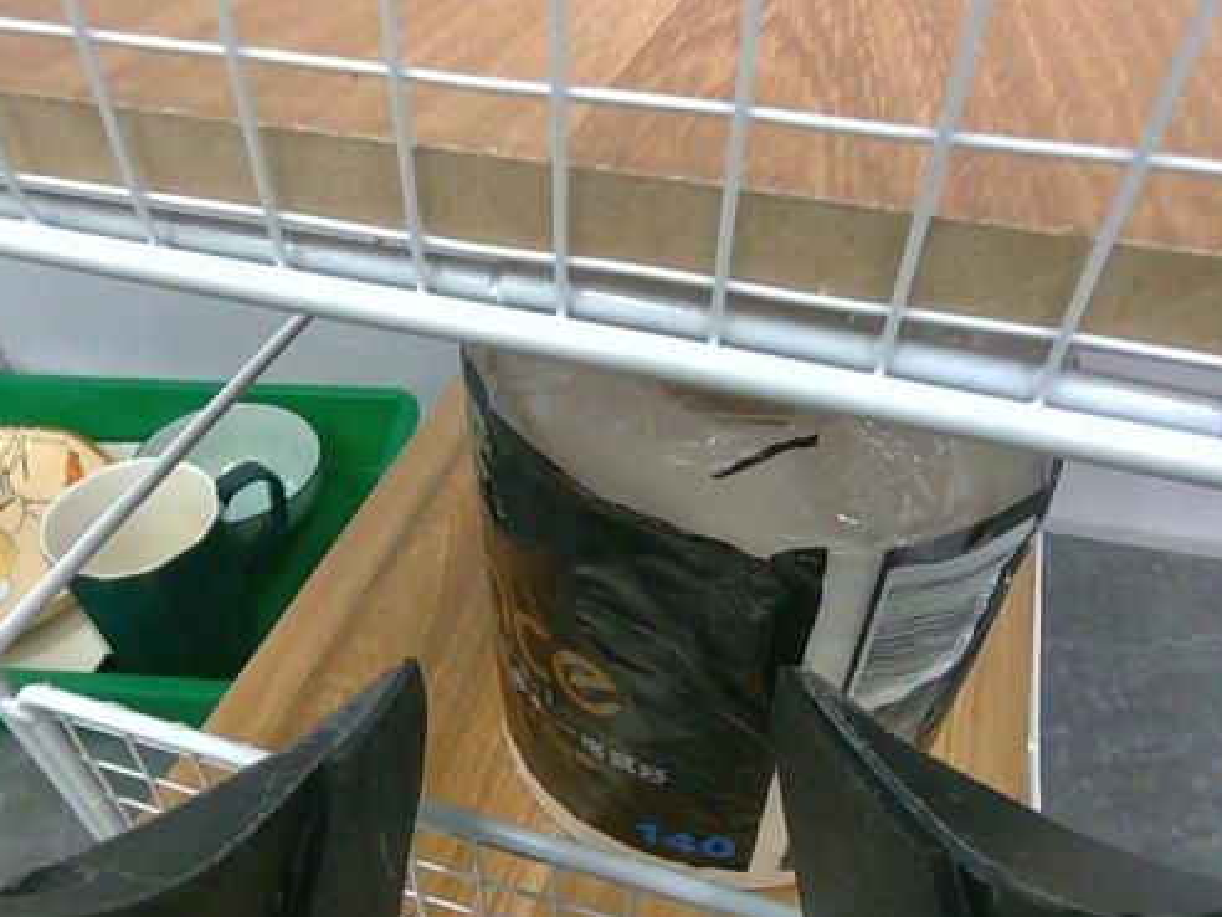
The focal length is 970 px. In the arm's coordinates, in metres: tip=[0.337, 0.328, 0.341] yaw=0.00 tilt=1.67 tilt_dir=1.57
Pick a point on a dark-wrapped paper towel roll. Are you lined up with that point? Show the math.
Dark-wrapped paper towel roll: pixel (691, 542)
Spot straight below the gripper: (598, 692)
Gap right in the picture ≈ 0.013 m
Gap up in the picture ≈ 0.003 m
Picture right, in the arm's axes = (cos(yaw), sin(yaw)) = (cos(0.00), sin(0.00)) = (1.000, 0.000)
Picture up, in the arm's axes = (-sin(yaw), cos(yaw)) = (0.000, 1.000)
Move = gap right * picture right + gap up * picture up = 0.013 * (1.000, 0.000) + 0.003 * (0.000, 1.000) = (0.013, 0.003) m
Target = tip + move = (0.337, 0.328) + (0.013, 0.003) = (0.350, 0.331) m
Distance to move = sqrt(0.013^2 + 0.003^2) = 0.013 m
Lined up (within 0.02 m)? 0.013 < 0.02, so yes
